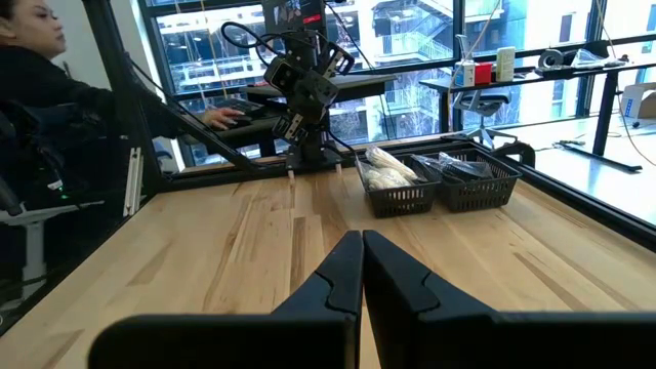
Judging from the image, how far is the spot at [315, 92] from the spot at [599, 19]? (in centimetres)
441.0

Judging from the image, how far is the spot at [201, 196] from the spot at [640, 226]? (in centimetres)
71.2

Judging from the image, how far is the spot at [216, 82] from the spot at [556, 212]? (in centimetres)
352.1

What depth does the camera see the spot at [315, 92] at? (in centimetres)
53.4

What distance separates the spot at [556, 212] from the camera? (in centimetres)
47.3

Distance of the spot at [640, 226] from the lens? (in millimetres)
389

